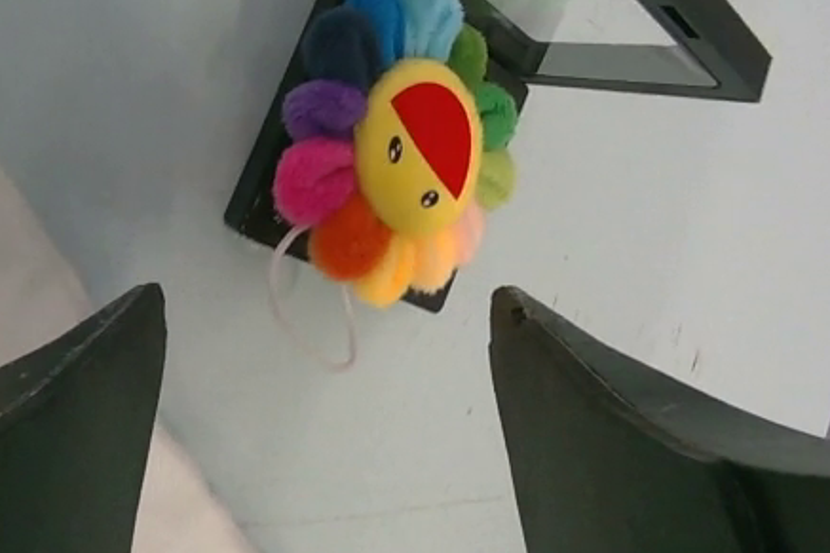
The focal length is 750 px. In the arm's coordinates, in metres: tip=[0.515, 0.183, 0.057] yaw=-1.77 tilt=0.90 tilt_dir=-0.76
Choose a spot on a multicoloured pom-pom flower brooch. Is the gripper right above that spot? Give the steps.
Multicoloured pom-pom flower brooch: pixel (392, 171)
Where the gripper would land: (253, 268)
Offset right in the image ≈ 0.017 m
Offset up in the image ≈ 0.025 m
Image right, in the arm's axes = (cos(yaw), sin(yaw)) = (cos(-1.77), sin(-1.77)) = (-0.198, -0.980)
Image up, in the arm's axes = (-sin(yaw), cos(yaw)) = (0.980, -0.198)
Move = offset right × image right + offset up × image up = 0.017 × (-0.198, -0.980) + 0.025 × (0.980, -0.198) = (0.021, -0.022) m
Goal = tip + move = (0.515, 0.183) + (0.021, -0.022) = (0.536, 0.161) m
Length of the move = √(0.021² + (-0.022)²) = 0.030 m
Lined up (within 0.02 m)? 0.030 ≥ 0.02, so no
